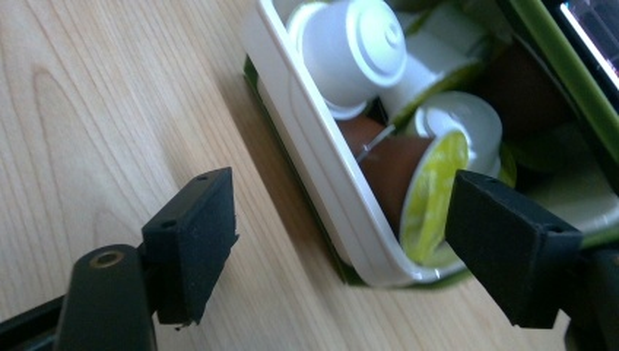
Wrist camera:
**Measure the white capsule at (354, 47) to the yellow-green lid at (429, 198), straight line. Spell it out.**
six centimetres

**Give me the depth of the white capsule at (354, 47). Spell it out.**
twelve centimetres

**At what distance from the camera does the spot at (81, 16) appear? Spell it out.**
fourteen centimetres

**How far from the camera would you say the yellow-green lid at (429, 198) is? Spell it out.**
eleven centimetres

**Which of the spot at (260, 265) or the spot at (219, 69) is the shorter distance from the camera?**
the spot at (260, 265)

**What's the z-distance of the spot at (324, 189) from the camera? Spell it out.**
twelve centimetres

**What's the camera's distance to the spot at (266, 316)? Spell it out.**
fourteen centimetres

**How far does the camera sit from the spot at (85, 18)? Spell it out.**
fourteen centimetres

